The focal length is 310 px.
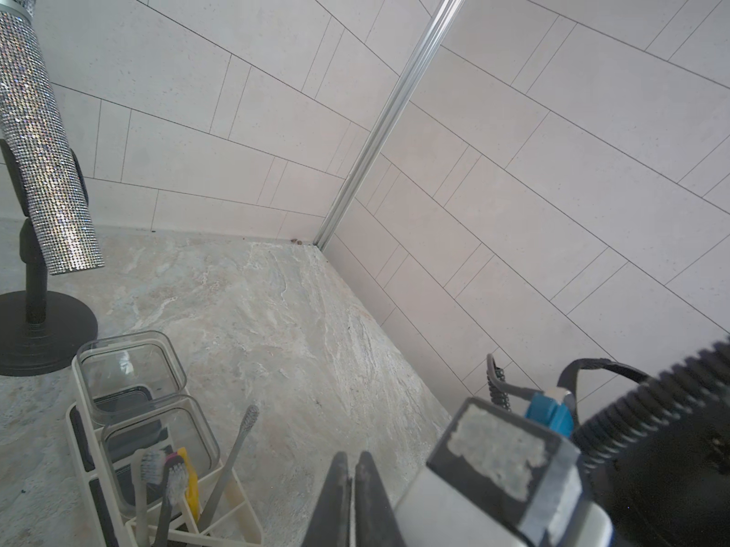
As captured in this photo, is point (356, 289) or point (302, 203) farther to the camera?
point (356, 289)

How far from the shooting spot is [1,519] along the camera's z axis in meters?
0.231

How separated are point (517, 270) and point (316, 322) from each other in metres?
0.429

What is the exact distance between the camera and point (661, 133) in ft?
1.710

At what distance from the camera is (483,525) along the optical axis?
66 mm

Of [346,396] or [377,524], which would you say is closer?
[377,524]

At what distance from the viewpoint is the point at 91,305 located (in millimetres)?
402

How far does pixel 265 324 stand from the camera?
55.5 cm

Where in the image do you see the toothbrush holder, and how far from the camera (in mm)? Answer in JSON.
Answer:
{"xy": [238, 508], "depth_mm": 240}

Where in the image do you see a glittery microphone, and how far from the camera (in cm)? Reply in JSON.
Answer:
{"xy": [41, 156], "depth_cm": 23.4}

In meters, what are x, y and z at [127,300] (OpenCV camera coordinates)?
(-0.353, 0.037, 0.438)

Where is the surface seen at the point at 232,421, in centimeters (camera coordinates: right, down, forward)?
(-17.8, 18.5, 39.3)

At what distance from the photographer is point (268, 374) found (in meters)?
0.477

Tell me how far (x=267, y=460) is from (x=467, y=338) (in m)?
0.488

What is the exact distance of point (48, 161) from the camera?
0.778 feet

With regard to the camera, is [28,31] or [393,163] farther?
[393,163]

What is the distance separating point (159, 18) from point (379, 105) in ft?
1.526

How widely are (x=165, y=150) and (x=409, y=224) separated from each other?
1.722 feet

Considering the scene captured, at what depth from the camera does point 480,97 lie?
671 mm
